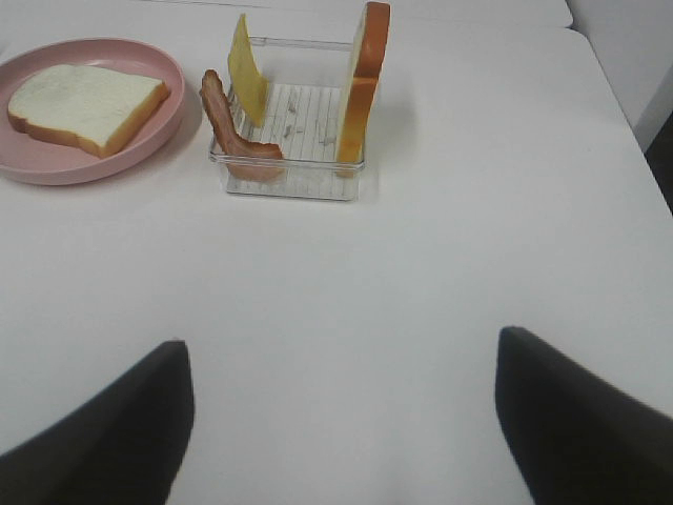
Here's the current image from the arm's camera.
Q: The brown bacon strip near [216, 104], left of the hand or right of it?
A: Left.
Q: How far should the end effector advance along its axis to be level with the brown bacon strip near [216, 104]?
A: 0.351 m.
